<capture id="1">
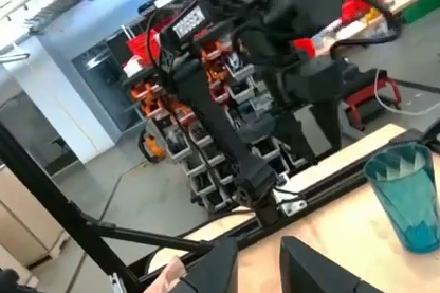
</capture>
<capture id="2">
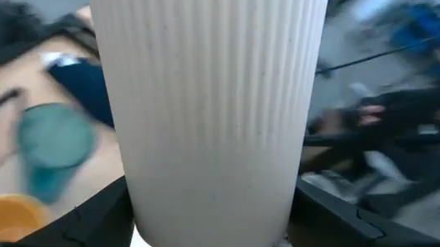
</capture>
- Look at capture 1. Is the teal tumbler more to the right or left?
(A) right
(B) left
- A
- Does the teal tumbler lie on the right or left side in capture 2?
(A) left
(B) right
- A
